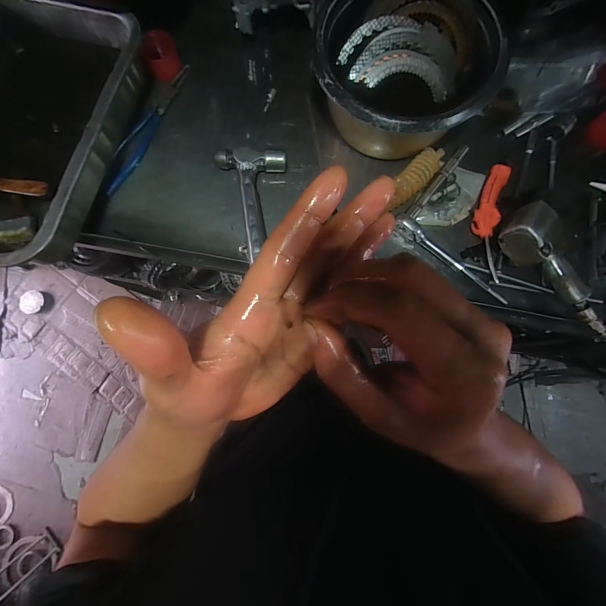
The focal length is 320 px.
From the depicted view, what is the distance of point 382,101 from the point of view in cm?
56.3

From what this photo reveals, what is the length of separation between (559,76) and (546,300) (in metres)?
0.43

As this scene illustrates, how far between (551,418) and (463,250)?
1.16 meters

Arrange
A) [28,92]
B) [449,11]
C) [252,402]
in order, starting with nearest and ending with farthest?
[252,402] → [449,11] → [28,92]

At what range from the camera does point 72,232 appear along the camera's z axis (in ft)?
1.71

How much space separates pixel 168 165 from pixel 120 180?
9.1 cm

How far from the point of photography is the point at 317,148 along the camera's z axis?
0.62m

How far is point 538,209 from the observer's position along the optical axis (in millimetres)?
523

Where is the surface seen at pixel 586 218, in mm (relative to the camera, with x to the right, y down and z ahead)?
(539, -161, 601)

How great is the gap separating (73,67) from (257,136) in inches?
19.80

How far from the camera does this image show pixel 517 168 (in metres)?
0.61

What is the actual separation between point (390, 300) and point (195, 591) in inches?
8.65

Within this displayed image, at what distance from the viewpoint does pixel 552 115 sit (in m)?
0.61

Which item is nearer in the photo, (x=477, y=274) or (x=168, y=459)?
(x=168, y=459)

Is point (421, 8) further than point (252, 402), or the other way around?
point (421, 8)

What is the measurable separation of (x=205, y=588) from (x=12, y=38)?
0.98m

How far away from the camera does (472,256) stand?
1.893 ft

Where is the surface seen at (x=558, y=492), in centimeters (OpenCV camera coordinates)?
(22.3, 16.6, 27.6)

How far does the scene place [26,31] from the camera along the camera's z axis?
0.64 meters

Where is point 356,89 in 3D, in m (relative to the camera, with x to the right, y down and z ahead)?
(0.096, -0.380, 0.564)

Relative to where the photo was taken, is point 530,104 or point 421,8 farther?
point 530,104

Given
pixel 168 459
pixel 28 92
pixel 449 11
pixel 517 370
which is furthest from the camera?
pixel 517 370

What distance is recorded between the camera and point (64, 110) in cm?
79.5
